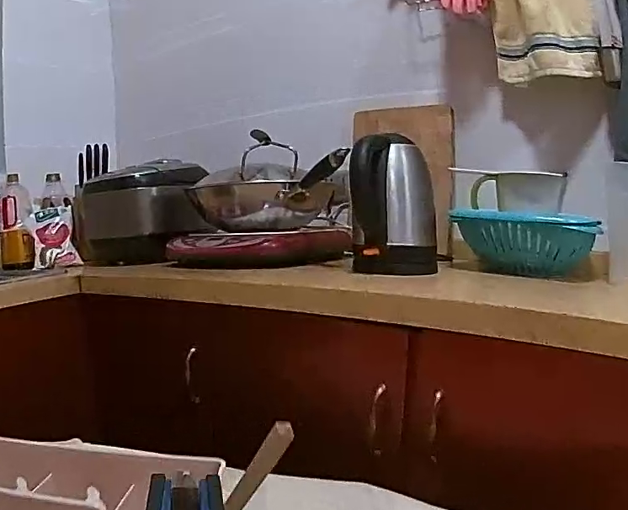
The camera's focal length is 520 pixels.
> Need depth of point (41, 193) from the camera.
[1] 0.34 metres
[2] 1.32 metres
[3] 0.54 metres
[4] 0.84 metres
[2] 1.32 metres
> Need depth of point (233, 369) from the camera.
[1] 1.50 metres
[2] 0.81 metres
[2] 0.81 metres
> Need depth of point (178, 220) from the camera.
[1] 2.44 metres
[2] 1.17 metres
[2] 1.17 metres
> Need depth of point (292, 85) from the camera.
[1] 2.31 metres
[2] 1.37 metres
[2] 1.37 metres
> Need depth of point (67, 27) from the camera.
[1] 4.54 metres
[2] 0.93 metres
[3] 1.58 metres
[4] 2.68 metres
[3] 1.58 metres
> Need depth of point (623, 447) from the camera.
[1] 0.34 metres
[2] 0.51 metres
[2] 0.51 metres
